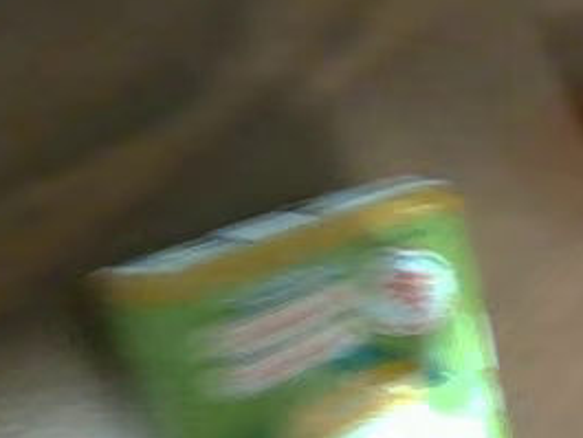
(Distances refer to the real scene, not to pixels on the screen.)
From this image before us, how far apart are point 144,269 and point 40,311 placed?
0.034 metres

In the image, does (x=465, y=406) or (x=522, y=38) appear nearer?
(x=465, y=406)

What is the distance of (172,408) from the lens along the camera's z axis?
10.6 cm

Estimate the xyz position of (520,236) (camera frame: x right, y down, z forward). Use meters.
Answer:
(0.056, 0.004, 0.173)

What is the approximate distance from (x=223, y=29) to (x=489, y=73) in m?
0.066

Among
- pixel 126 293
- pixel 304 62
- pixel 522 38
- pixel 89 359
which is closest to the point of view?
pixel 126 293

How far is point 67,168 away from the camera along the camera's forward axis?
0.442 ft

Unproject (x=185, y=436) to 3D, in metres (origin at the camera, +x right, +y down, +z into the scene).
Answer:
(-0.016, 0.033, 0.105)

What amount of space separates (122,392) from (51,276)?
25 mm

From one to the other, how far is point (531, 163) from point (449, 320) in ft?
0.228

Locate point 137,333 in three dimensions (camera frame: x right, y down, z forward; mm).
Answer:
(-23, 17, 106)

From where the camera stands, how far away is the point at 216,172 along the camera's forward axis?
14.5 cm

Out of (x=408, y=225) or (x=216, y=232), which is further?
(x=216, y=232)

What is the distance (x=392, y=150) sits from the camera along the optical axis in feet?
0.528

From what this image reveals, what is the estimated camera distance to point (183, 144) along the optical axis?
14.3cm

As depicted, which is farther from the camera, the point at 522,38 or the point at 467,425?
the point at 522,38

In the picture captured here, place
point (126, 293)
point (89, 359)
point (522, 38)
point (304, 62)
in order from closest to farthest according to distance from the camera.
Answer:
point (126, 293), point (89, 359), point (304, 62), point (522, 38)

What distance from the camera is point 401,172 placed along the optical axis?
0.161 meters

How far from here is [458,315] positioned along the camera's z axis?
0.123 meters

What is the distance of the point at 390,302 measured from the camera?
117 mm

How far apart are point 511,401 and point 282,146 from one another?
0.083 metres

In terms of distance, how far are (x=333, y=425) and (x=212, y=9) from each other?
0.085 metres

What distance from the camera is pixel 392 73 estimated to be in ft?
0.532
